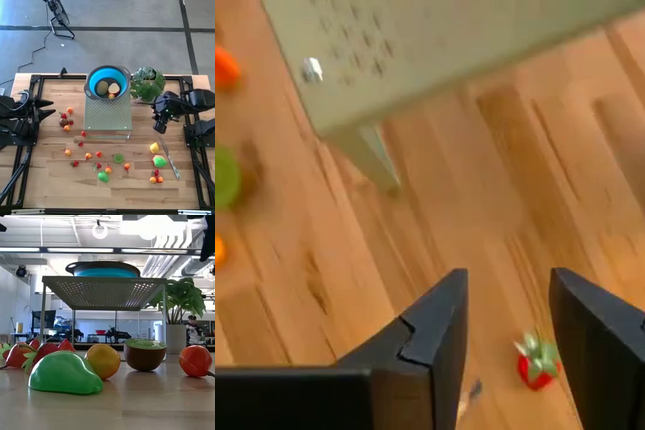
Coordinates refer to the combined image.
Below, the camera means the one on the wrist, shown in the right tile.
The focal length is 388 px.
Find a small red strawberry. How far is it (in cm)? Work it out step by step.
Location: (536, 361)
Edges: (530, 332), (544, 387)
Apparent size = sqrt((544 - 530)^2 + (387 - 332)^2) = 57 px
Real size ≈ 4.2 cm
Distance = focal length * real size / apparent size = 388 * 4.2 / 57 = 28.6 cm
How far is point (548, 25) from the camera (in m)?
0.177
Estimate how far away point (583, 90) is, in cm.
33.7
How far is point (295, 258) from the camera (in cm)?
31.5
